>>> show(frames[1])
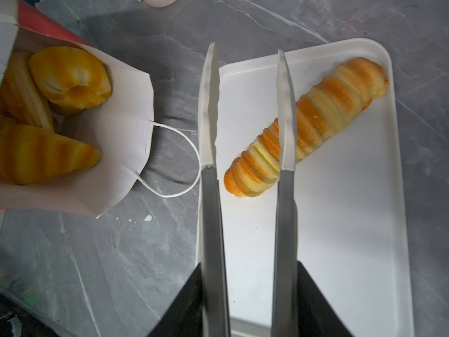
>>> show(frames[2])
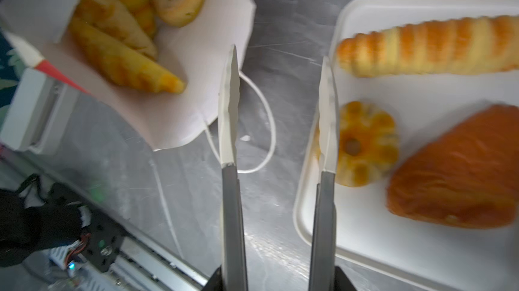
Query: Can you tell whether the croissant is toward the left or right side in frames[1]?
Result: left
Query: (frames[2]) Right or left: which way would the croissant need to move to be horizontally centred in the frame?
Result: left
